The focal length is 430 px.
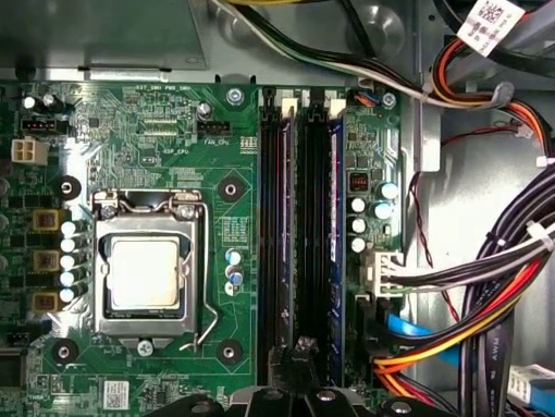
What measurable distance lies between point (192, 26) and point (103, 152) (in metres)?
0.075

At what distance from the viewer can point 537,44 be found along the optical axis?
13.6 centimetres

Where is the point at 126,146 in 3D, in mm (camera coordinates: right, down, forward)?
(-70, -29, 197)

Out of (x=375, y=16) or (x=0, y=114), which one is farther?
(x=375, y=16)

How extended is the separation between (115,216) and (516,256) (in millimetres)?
162

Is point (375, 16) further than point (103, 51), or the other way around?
point (375, 16)

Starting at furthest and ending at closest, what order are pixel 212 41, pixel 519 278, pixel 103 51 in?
pixel 212 41 > pixel 103 51 > pixel 519 278

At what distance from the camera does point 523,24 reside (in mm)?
131

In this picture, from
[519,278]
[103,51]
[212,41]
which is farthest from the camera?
[212,41]

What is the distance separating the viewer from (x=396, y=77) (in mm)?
195

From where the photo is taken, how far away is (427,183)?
0.729 ft

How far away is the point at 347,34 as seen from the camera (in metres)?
0.214

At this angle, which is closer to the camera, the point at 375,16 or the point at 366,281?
the point at 366,281

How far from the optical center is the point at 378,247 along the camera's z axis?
0.648 feet

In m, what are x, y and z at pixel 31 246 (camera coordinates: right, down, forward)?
(-0.112, 0.017, 0.193)

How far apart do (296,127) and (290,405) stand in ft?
0.409

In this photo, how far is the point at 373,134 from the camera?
0.205m

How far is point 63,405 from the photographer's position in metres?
0.195

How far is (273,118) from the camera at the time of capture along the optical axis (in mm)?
198

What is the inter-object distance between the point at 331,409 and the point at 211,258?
0.109m

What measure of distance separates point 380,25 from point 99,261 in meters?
0.177

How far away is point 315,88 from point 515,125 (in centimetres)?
10.7

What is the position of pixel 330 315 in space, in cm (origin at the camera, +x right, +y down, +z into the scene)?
(2.3, 4.6, 18.8)
